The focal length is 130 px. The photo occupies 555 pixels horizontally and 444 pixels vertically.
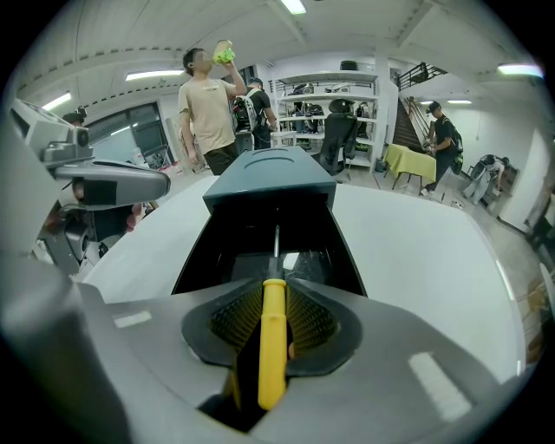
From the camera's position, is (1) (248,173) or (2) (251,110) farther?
(2) (251,110)

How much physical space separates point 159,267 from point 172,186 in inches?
154.24

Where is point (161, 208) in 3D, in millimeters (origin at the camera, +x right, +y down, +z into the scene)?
(-309, -23, 288)

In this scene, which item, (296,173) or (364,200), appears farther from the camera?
(364,200)

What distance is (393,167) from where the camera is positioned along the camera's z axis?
4.940 feet

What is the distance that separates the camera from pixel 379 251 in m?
0.139

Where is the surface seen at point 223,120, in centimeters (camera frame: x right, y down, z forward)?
(-44.5, -80.9, 91.7)

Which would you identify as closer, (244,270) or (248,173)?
(244,270)

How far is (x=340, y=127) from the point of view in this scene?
3.756 feet

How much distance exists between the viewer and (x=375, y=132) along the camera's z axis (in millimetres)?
1938

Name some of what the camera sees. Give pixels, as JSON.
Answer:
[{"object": "single screwdriver", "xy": [270, 364]}]

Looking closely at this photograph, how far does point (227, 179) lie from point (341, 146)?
1.567 meters

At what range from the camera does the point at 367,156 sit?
2433mm

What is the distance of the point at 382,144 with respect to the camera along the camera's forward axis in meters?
2.040

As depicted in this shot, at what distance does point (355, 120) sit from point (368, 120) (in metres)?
1.173

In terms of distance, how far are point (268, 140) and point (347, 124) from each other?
0.999 metres

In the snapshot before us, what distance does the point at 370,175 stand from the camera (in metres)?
2.135

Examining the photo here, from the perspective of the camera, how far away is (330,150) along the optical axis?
4.332 feet
